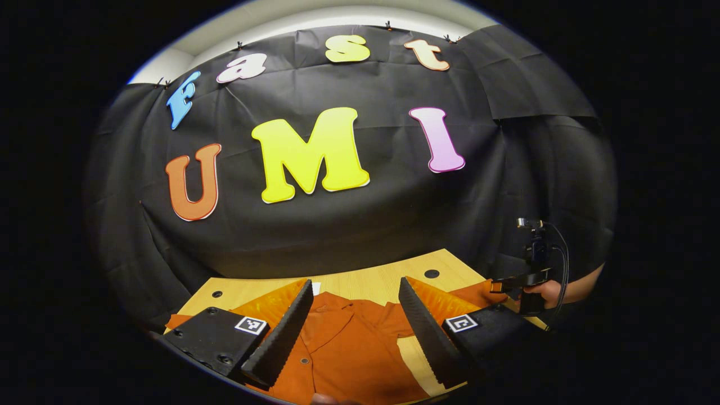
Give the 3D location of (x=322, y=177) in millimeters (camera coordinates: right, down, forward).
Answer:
(-117, -105, 561)

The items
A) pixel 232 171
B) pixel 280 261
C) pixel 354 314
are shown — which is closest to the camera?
pixel 354 314

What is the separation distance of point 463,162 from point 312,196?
600 mm

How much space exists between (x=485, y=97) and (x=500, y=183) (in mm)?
517

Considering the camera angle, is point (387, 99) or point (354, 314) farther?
point (387, 99)

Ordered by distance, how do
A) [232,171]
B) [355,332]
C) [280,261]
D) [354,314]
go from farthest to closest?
[280,261], [232,171], [354,314], [355,332]

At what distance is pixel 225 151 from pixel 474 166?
0.984 metres

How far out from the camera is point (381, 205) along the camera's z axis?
598 millimetres

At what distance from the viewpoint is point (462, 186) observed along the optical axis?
65.0 cm

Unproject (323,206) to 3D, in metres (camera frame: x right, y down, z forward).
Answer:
(-0.113, 0.002, 0.576)

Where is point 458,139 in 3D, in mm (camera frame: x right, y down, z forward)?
(403, -305, 604)

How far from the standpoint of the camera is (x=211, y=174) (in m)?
0.487

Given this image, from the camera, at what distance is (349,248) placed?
631 millimetres

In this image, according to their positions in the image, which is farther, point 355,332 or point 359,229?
point 359,229

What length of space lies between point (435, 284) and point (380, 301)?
201mm

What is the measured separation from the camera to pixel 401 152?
0.581 m

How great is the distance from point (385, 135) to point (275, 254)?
0.617 m

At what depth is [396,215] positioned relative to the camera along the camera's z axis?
624 mm

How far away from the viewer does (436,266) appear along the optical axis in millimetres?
609

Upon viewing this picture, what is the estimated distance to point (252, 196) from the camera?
1.750 feet

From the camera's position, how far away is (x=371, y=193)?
1.899ft

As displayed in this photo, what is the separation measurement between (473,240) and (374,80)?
903 millimetres
